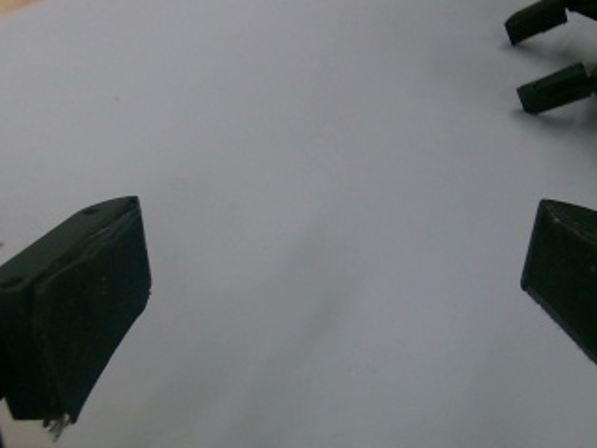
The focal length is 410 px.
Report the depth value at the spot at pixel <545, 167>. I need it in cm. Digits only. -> 26.6
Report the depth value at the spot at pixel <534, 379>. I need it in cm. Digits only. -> 18.8
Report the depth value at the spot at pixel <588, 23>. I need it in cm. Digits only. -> 36.8
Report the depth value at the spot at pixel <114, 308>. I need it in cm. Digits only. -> 8.0
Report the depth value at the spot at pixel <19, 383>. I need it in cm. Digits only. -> 6.2
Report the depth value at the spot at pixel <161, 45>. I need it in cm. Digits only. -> 30.0
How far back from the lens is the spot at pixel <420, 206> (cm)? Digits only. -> 23.8
